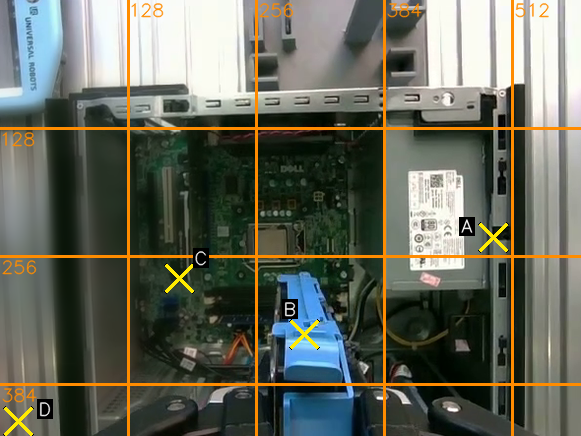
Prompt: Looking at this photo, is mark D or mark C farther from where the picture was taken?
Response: Mark D

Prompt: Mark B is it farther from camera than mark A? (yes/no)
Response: No

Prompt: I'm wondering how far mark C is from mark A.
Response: 28.0 cm

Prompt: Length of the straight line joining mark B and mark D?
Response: 52.3 cm

